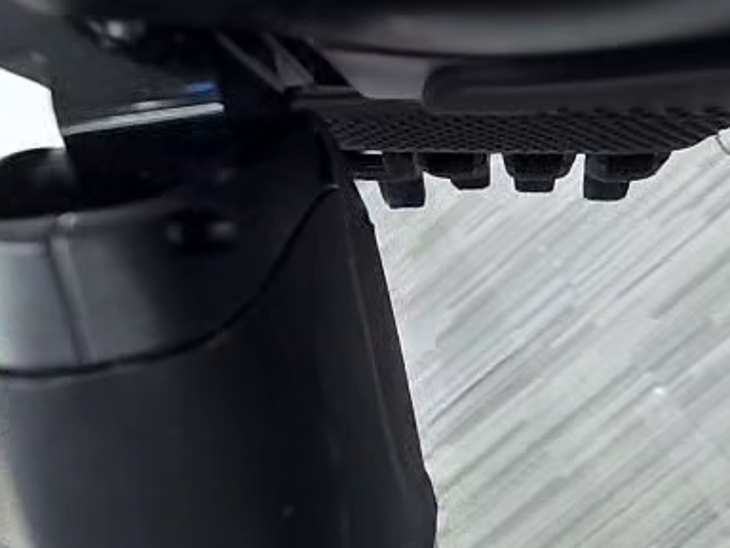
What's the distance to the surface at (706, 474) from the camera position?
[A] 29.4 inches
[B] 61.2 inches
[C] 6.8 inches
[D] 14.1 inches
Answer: A
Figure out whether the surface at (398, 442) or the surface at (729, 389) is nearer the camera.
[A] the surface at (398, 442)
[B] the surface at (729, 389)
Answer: A
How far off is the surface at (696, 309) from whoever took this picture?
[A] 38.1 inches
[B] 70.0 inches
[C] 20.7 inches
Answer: A
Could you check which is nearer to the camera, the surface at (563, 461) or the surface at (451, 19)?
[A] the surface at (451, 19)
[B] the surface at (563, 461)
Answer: A
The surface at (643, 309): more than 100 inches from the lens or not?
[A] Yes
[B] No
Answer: B
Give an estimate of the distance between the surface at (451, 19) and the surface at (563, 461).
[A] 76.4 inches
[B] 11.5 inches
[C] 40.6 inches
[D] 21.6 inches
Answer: C
